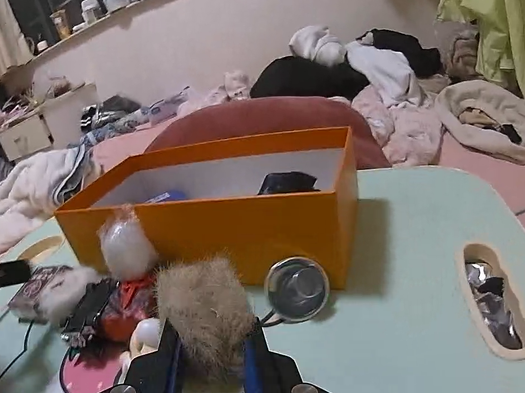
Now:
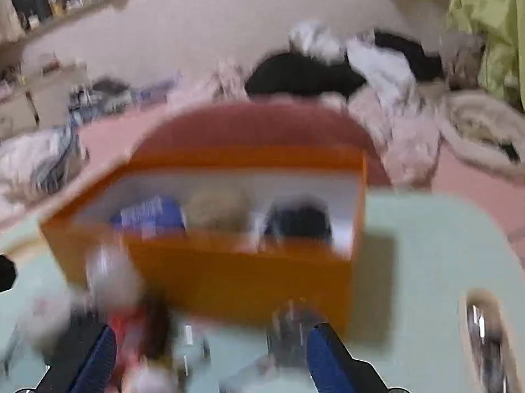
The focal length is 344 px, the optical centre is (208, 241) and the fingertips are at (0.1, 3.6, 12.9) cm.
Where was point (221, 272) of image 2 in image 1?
[222, 232]
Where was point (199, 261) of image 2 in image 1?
[201, 222]
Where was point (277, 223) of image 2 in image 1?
[269, 183]
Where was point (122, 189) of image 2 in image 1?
[133, 182]
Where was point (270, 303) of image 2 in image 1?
[268, 261]
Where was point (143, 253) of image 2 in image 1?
[151, 223]
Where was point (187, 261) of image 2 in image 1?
[191, 226]
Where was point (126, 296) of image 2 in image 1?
[138, 265]
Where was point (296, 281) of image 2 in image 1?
[289, 235]
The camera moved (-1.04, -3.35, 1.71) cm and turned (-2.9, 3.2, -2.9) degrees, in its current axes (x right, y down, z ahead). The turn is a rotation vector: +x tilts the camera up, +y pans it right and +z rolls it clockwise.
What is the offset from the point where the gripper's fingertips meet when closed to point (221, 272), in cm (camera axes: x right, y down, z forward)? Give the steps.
Same point in image 1: (222, 232)
Lens distortion: small
Without the rotation = (222, 232) rotated by (2.9, -3.2, 2.9) degrees = (204, 215)
Parallax in y = 215 - 272 = -57 px
Pixels from centre = 215 - 241 = -26 px
Depth = (focal length * move down - pixels from centre * move ahead) / parallax = (344 * (-3.35) - (-26) * 1.71) / (-57) = (-1152.4 - (-44.46)) / (-57) = -1107.94 / (-57) = 19.4 cm
Right of the camera = (x - centre x) * depth / focal length = (221 - 208) * 19.4 / 344 = 0.7 cm
Down from the camera = (y - centre y) * depth / focal length = (272 - 241) * 19.4 / 344 = 1.7 cm
Offset = (right, down, depth) - fingertips = (0.7, 1.7, 19.4) - (0.1, 3.6, 12.9) = (0.6, -1.9, 6.5) cm
Is that point where the fingertips would close? no
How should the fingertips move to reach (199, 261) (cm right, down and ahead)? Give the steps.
Same point in image 1: (201, 222)
Lens distortion: small
Without the rotation = (201, 222) rotated by (2.9, -3.2, 2.9) degrees = (183, 204)
Parallax in y = 204 - 261 = -57 px
Pixels from centre = 204 - 241 = -37 px
Depth = (focal length * move down - pixels from centre * move ahead) / parallax = (344 * (-3.35) - (-37) * 1.71) / (-57) = (-1152.4 - (-63.27)) / (-57) = -1089.13 / (-57) = 19.1 cm
Right of the camera = (x - centre x) * depth / focal length = (199 - 208) * 19.1 / 344 = -0.5 cm
Down from the camera = (y - centre y) * depth / focal length = (261 - 241) * 19.1 / 344 = 1.1 cm
Offset = (right, down, depth) - fingertips = (-0.5, 1.1, 19.1) - (0.1, 3.6, 12.9) = (-0.6, -2.5, 6.2) cm
Is that point where the fingertips would close? no
